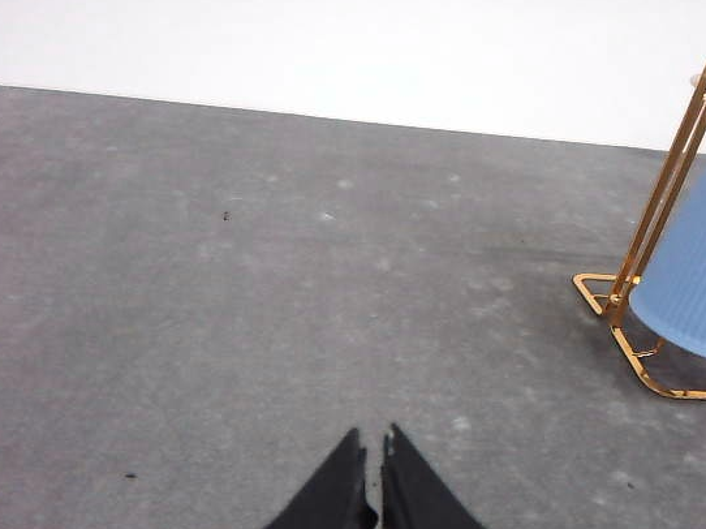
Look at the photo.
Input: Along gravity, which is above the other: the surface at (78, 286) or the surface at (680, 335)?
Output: the surface at (680, 335)
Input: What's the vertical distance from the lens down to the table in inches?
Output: 8.1 in
